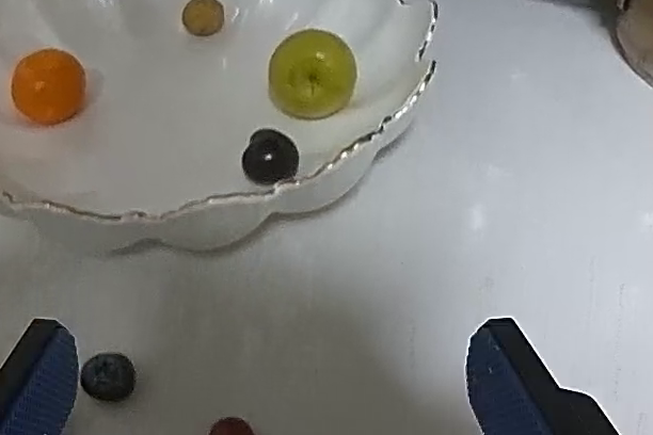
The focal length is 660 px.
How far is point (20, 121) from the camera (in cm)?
36.3
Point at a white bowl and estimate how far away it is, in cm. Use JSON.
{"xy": [146, 166], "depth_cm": 34.3}
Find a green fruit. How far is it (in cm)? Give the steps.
Pixel: (313, 70)
Edge pixels: (313, 29), (313, 118)
Size in the image = 118 - 29 = 89 px
True size ≈ 4.8 cm
Distance = focal length × true size / size in the image = 660 × 4.8 / 89 = 35.6 cm
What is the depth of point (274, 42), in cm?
42.0
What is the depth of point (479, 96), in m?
0.394
